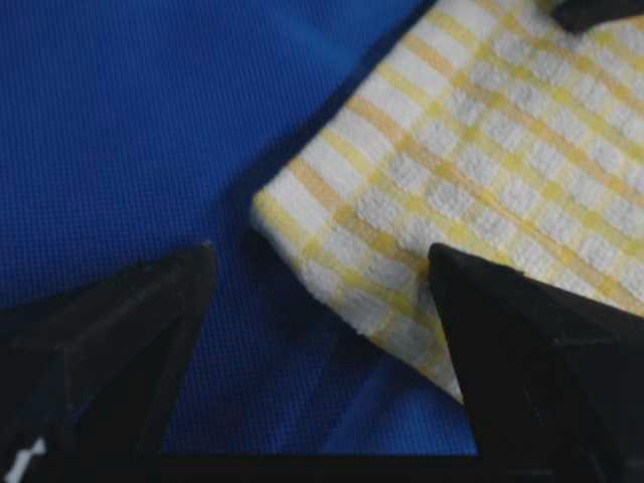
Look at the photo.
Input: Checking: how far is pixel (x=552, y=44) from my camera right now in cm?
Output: Roughly 19 centimetres
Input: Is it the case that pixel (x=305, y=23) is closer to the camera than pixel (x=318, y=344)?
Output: No
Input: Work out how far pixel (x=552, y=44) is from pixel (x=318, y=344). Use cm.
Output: Roughly 11 centimetres
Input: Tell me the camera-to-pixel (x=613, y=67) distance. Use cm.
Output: Roughly 19 centimetres
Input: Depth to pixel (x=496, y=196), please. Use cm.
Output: Roughly 17 centimetres
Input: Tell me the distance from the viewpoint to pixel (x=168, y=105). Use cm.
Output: Roughly 18 centimetres
